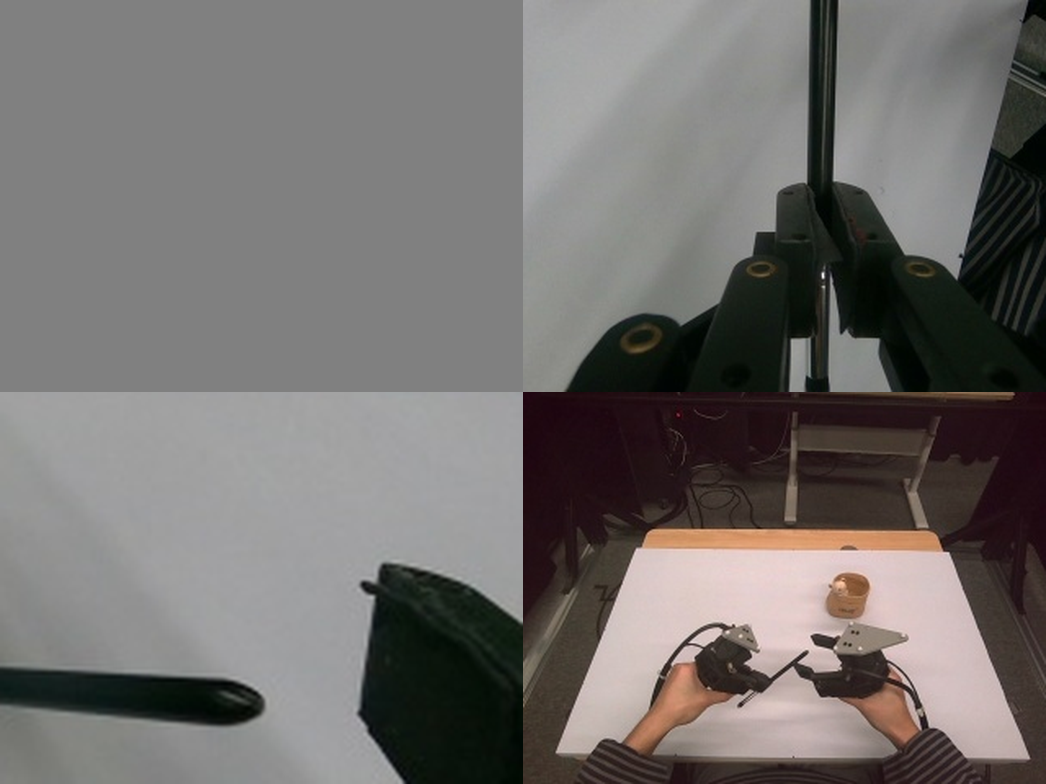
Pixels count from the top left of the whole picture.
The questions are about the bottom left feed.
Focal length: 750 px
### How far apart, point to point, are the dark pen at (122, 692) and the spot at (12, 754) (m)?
About 0.132 metres, straight-line.

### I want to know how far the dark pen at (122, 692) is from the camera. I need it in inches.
Its depth is about 4.8 inches.

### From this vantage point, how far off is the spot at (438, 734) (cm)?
Maybe 9.0 centimetres.

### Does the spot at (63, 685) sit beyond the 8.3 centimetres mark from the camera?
yes

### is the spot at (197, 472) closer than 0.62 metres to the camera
yes

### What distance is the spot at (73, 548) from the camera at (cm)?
30.5 centimetres or so.

